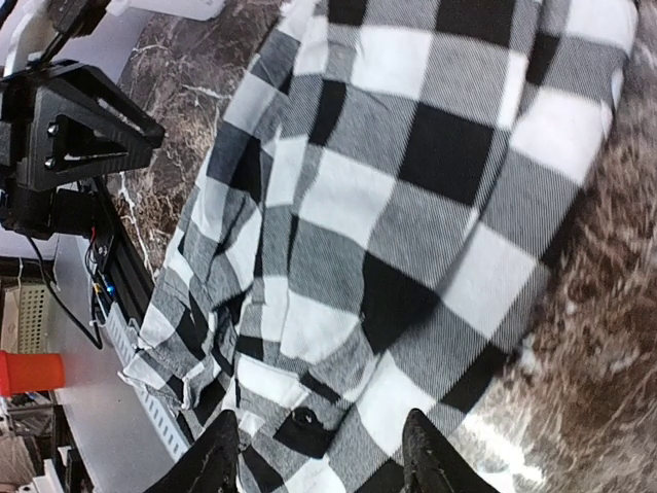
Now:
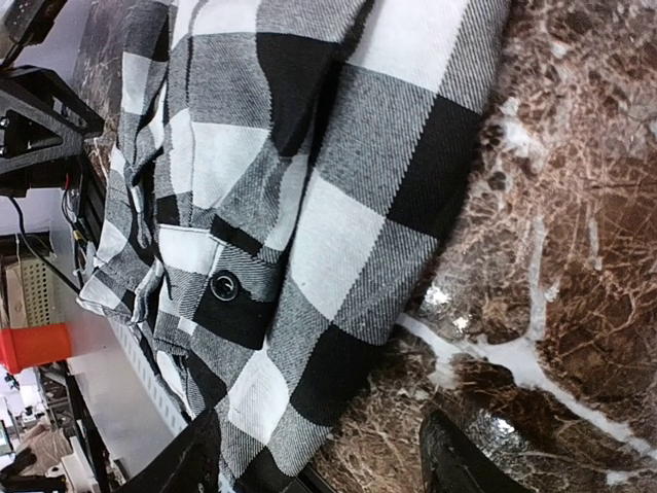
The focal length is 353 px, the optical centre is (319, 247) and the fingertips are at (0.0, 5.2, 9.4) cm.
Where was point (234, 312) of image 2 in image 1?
[308, 435]
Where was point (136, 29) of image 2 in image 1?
[218, 154]
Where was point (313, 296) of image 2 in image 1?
[378, 439]
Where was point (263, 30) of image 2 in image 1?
[374, 254]
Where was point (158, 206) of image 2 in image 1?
[240, 338]
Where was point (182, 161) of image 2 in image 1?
[274, 316]
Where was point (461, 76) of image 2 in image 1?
[506, 330]
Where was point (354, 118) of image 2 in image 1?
[429, 337]
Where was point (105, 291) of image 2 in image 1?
[149, 372]
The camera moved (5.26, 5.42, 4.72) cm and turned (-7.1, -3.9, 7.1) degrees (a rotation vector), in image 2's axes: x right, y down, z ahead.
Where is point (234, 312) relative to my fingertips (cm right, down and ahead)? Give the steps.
Match in image 1: (308, 435)
Lens distortion: large, but it mostly cancels out here
With the camera's turn undone = (308, 435) rotated by (7.1, 3.9, -7.1) degrees = (351, 381)
Shift in x = 351 - 234 = 117 px
Pixels from centre = 351 - 319 = 32 px
Depth = (focal length * move right - pixels from centre * move ahead) / shift = (353 * 5.26 - 32 * 4.72) / 117 = (1856.78 - 151.04) / 117 = 1705.74 / 117 = 14.6 cm
Right of the camera = (x - centre x) * depth / focal length = (234 - 319) * 14.6 / 353 = -3.5 cm
Down from the camera = (y - centre y) * depth / focal length = (312 - 247) * 14.6 / 353 = 2.7 cm
Offset = (right, down, depth) - fingertips = (-3.5, 2.7, 14.6) - (0.0, 5.2, 9.4) = (-3.5, -2.5, 5.2) cm
If I closed now, would that point be between the fingertips? no
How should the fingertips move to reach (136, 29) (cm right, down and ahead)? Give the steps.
Match in image 1: (218, 154)
Lens distortion: too large to triangulate
Estimated depth ~ 16.9 cm
Right of the camera ~ -11.4 cm
Down from the camera ~ -13.5 cm
Offset = (right, down, depth) - fingertips = (-11.4, -13.5, 16.9) - (0.0, 5.2, 9.4) = (-11.4, -18.7, 7.5) cm
If I closed now, would that point be between the fingertips? no
